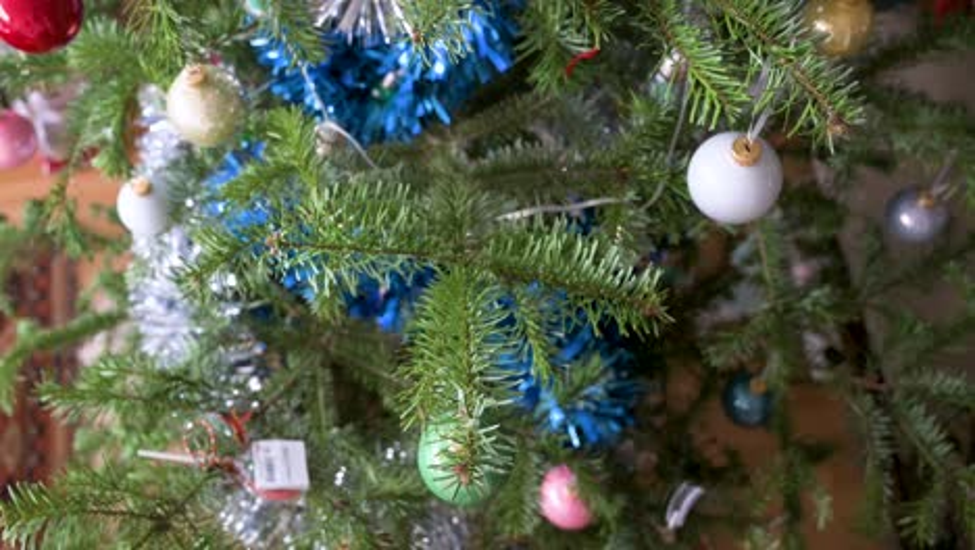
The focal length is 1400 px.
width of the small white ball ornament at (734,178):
6.0 cm
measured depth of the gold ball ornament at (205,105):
103.7 cm
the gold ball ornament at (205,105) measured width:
6.0 cm
